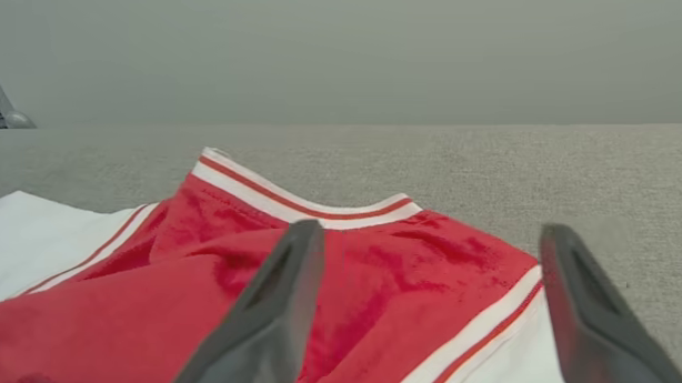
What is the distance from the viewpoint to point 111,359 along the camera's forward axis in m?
0.195

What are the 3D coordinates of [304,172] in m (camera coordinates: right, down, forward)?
(-0.024, -0.013, 0.382)

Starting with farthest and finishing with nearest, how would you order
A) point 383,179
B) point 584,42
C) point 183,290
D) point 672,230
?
1. point 584,42
2. point 383,179
3. point 672,230
4. point 183,290

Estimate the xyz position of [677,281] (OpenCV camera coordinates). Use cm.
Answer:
(16.7, 4.5, 25.2)

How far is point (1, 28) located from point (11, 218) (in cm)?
55.8

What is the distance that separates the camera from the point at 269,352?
86 mm

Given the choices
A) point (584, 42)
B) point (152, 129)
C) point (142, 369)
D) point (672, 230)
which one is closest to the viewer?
point (142, 369)

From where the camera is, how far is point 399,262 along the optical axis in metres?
0.265

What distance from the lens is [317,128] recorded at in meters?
0.452

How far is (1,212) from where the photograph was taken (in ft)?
1.105

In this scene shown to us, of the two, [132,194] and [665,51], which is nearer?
[132,194]

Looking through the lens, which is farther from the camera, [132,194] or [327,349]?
[132,194]

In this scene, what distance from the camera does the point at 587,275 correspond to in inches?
3.48

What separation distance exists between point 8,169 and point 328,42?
0.339 metres

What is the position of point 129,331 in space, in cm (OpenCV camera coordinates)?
(-7.4, 5.0, 20.3)

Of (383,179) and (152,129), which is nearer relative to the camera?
(383,179)

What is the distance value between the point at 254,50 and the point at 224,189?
418 millimetres

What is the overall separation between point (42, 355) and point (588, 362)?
0.585ft

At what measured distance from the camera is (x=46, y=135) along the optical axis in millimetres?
500

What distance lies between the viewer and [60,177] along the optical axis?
424mm

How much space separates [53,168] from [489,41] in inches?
16.69

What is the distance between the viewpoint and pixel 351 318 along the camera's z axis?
0.809ft

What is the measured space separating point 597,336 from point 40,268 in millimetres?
300
